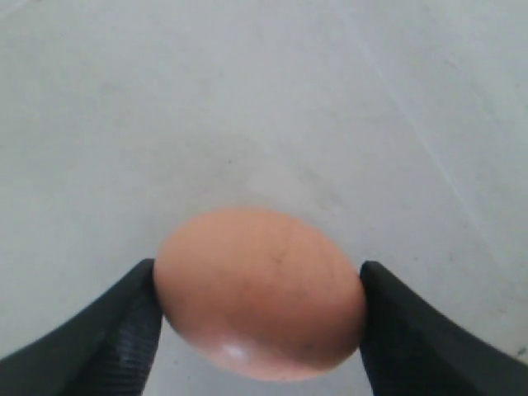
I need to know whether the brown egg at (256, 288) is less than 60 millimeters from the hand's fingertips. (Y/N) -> Y
